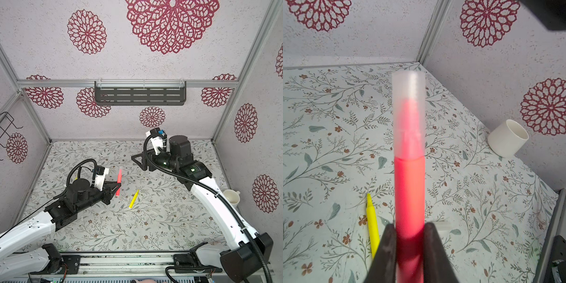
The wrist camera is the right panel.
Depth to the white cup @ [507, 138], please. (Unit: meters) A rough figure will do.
0.53 m
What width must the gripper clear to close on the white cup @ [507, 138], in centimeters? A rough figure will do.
12 cm
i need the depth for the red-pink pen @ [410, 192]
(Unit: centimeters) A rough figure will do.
8 cm
